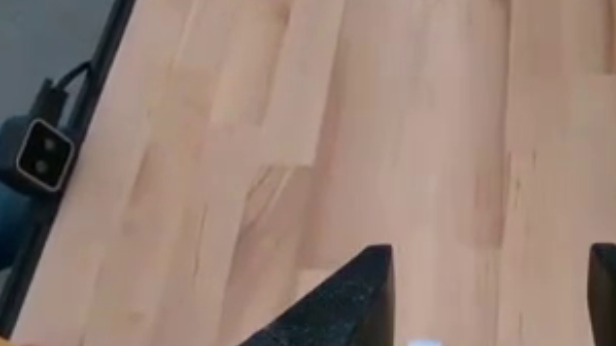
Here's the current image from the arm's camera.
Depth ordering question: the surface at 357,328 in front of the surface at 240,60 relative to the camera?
yep
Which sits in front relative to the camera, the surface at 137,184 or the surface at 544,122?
the surface at 544,122
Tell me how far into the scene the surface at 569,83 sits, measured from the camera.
0.464 metres
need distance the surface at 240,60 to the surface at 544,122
0.250 metres
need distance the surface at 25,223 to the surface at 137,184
0.086 metres
